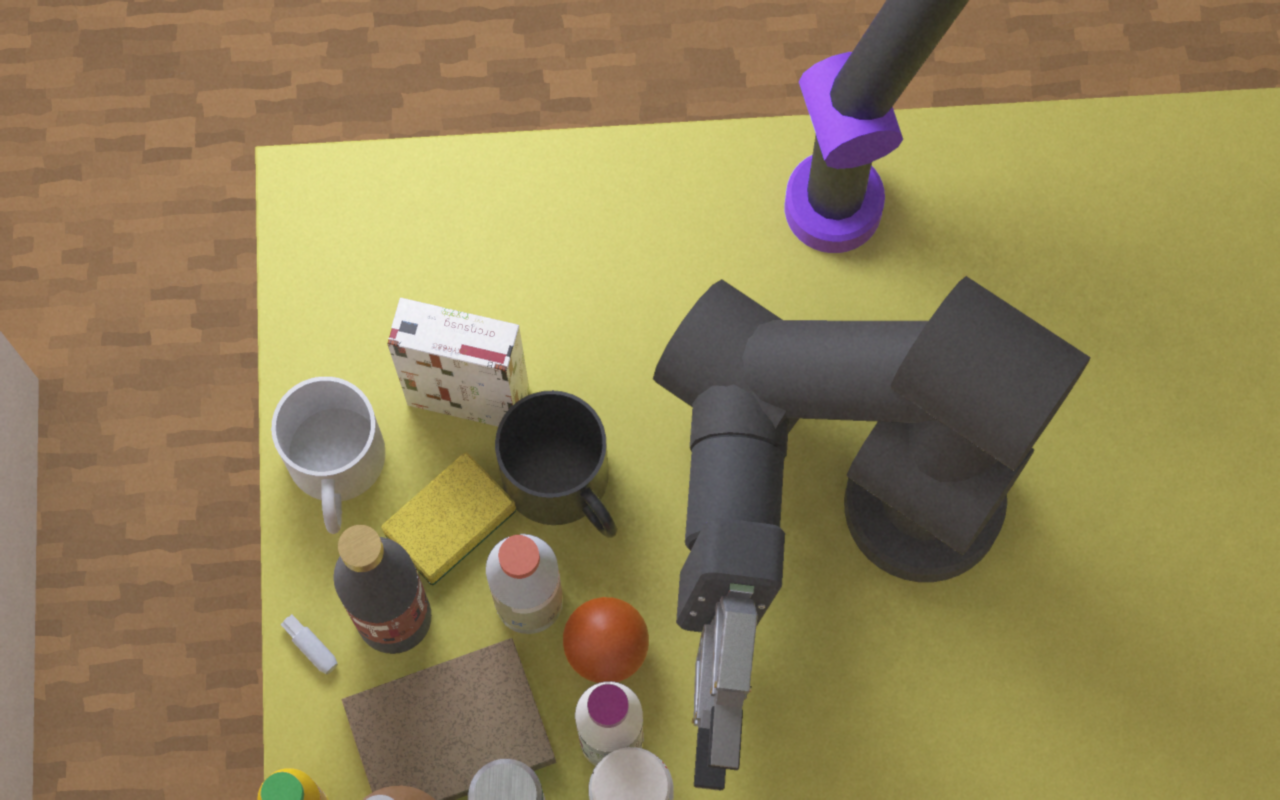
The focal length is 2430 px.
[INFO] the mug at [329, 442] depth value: 196 cm
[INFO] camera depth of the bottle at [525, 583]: 179 cm
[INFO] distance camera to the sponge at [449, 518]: 191 cm
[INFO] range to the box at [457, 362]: 182 cm
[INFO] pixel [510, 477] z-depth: 186 cm
